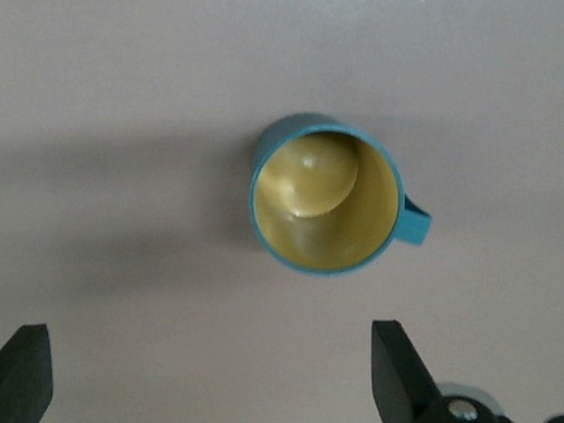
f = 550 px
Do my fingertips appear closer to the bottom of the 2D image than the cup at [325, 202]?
Yes.
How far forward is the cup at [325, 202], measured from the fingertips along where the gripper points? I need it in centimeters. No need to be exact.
The cup at [325, 202]: 21 centimeters.
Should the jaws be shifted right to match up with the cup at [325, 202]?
yes
